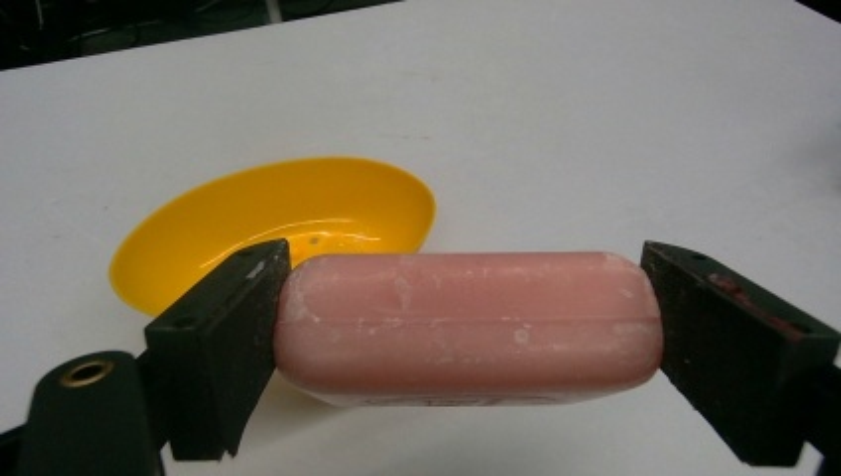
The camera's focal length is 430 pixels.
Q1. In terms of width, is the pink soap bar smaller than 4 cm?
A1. yep

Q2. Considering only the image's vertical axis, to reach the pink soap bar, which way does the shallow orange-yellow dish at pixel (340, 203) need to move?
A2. down

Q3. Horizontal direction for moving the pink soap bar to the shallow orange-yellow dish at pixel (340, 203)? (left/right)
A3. left

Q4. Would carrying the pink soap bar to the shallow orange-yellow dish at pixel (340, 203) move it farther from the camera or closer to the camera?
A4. farther

